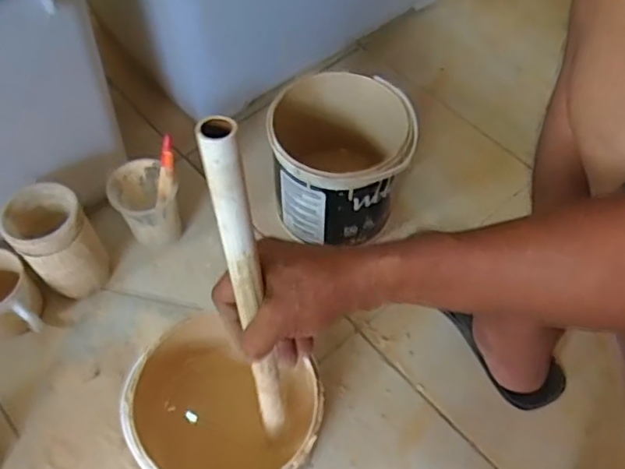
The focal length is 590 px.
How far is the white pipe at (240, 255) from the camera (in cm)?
45.6
